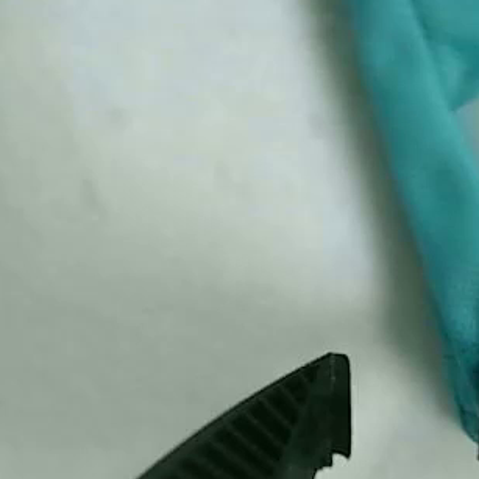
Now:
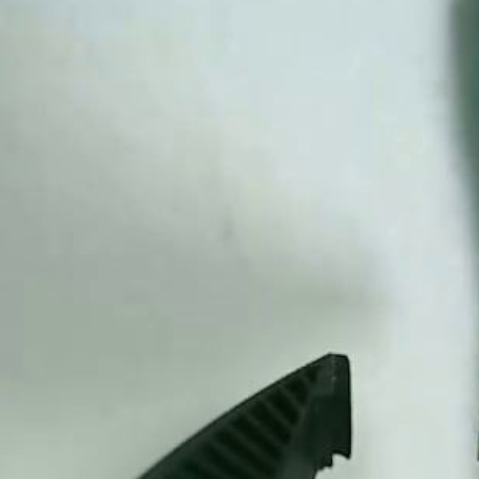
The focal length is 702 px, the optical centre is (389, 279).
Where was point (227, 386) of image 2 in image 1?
[110, 344]
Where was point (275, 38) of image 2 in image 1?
out of view
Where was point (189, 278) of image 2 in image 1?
[45, 236]
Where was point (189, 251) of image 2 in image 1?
[39, 208]
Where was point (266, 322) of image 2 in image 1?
[138, 269]
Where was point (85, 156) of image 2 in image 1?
out of view
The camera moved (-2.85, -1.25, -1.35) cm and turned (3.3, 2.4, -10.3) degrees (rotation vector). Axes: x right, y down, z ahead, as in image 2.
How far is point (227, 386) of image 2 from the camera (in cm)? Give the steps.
In image 1: (110, 344)
Lens distortion: small
With the camera's turn undone = (110, 344) rotated by (-3.3, -2.4, 10.3) degrees = (63, 331)
Parallax in x = 63 - 227 = -164 px
Pixels from centre = 63 - 389 = -326 px
Depth = (focal length × move right - pixels from centre × move ahead) / parallax = (702 × (-2.85) - (-326) × (-1.35)) / (-164) = (-2000.7 - 440.1) / (-164) = -2440.8 / (-164) = 14.9 cm
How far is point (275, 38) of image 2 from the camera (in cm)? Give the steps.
In image 1: out of view, so can't triangulate
Estimated depth ≈ 14.9 cm
